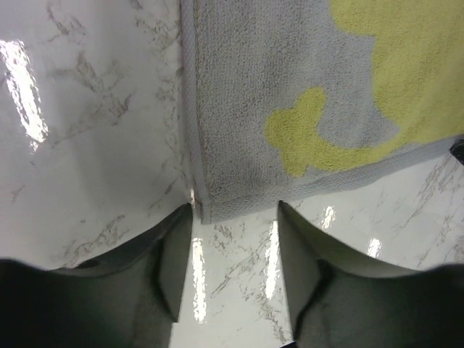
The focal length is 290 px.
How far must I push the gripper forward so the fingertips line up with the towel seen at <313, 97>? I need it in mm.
49

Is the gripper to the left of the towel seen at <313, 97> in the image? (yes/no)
Yes

